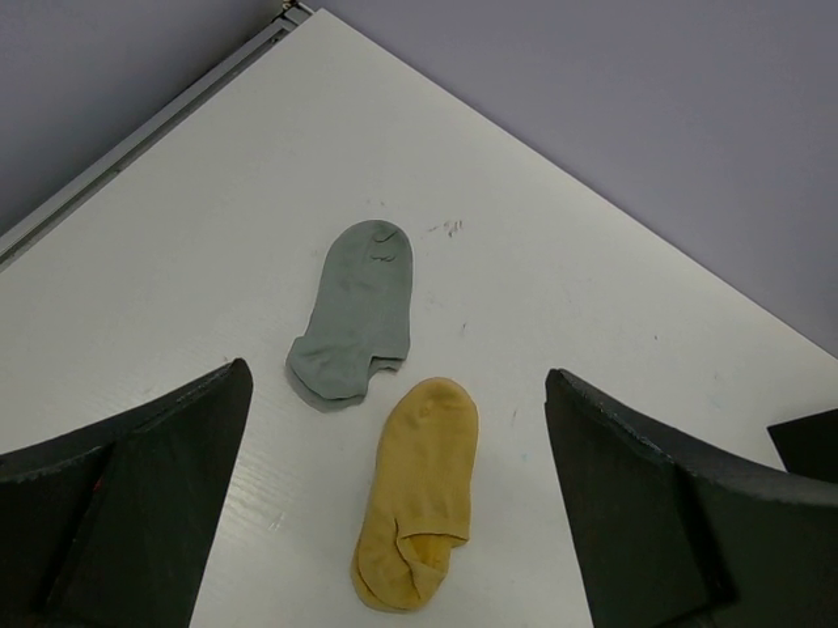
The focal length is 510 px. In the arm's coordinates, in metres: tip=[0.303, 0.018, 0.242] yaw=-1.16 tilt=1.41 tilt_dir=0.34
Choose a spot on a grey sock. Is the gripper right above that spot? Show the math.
Grey sock: pixel (355, 309)
Where the gripper would land: (273, 501)
Offset right in the image ≈ 0.040 m
Offset up in the image ≈ 0.147 m
Image right, in the arm's axes = (cos(yaw), sin(yaw)) = (cos(-1.16), sin(-1.16)) = (0.399, -0.917)
Image up, in the arm's axes = (-sin(yaw), cos(yaw)) = (0.917, 0.399)
Move = offset right × image right + offset up × image up = 0.040 × (0.399, -0.917) + 0.147 × (0.917, 0.399) = (0.151, 0.022) m
New position = tip + move = (0.303, 0.018) + (0.151, 0.022) = (0.454, 0.040) m
Length of the move = √(0.151² + 0.022²) = 0.153 m
Lined up (within 0.02 m)? 0.153 ≥ 0.02, so no
